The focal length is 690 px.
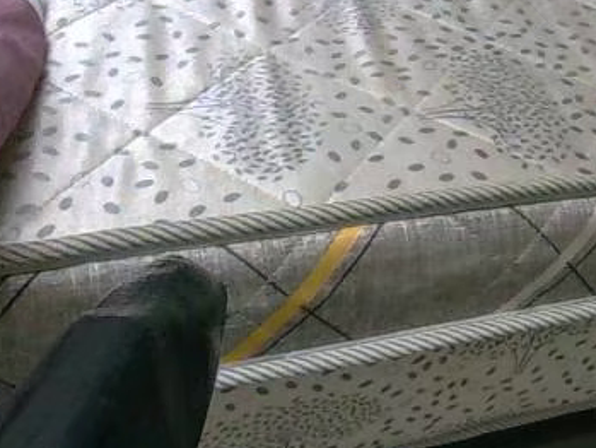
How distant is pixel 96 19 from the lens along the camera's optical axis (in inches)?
17.02

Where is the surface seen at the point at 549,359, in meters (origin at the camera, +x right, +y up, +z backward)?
(0.156, -0.085, -0.414)

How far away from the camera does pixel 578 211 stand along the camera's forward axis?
1.183 ft

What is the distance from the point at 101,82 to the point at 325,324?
177 mm

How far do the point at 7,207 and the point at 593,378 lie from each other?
37.1 centimetres

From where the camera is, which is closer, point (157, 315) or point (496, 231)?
point (157, 315)

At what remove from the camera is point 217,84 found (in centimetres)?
39.8

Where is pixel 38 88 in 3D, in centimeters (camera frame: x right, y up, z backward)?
(-13.3, 6.9, -38.3)

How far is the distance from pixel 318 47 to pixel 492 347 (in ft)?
0.69

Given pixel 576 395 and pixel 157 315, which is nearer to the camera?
pixel 157 315

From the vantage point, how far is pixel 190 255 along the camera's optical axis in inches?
12.42

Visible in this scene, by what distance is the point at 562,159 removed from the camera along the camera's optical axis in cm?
38.2

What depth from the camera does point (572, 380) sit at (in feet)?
1.46

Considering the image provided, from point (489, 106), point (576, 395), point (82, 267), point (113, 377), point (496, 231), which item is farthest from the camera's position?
point (576, 395)

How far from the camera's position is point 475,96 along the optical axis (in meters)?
0.41

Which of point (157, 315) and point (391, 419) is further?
point (391, 419)

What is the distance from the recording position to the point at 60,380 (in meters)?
0.07

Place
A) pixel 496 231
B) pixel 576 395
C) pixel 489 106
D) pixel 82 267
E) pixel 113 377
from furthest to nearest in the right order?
pixel 576 395 → pixel 489 106 → pixel 496 231 → pixel 82 267 → pixel 113 377

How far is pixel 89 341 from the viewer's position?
0.07m

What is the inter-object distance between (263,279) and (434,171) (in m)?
0.11

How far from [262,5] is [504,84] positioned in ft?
0.54

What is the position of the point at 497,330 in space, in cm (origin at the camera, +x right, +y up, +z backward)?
(11.0, -5.9, -37.1)
